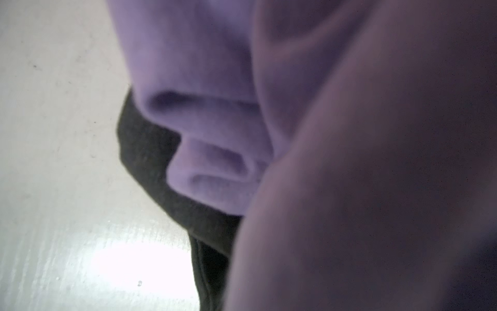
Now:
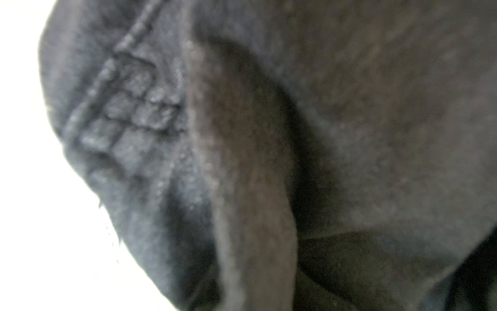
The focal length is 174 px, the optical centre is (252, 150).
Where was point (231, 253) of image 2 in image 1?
moved
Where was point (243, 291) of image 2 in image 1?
moved
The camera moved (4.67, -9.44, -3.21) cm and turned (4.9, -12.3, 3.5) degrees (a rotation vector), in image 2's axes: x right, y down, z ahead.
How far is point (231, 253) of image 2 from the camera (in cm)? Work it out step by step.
In image 1: it moved, so can't triangulate
Depth ≈ 5.4 cm
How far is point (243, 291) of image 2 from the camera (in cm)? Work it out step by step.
In image 1: it moved, so can't triangulate
Depth ≈ 5.2 cm
